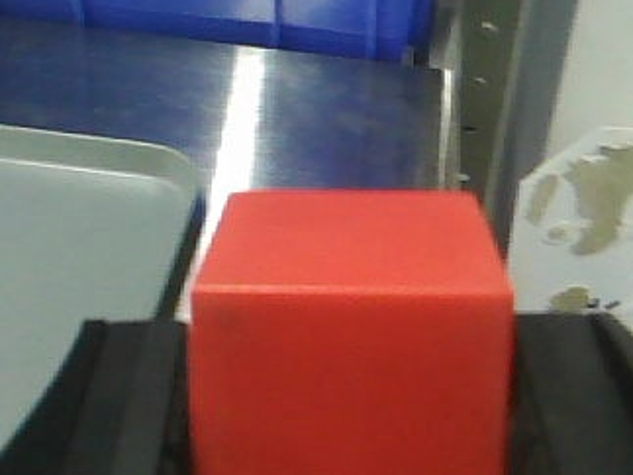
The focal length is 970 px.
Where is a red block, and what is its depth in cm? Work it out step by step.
Location: (351, 334)
Opposite edges: (190, 379), (508, 383)
Size in pixels = √((508 - 190)² + (383 - 379)²) = 318 px
Real size ≈ 3.3 cm
Distance = focal length · real size / size in pixels = 970 · 3.3 / 318 = 10.1 cm
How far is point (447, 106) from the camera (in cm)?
59.4
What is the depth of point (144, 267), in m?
0.446
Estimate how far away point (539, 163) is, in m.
0.922
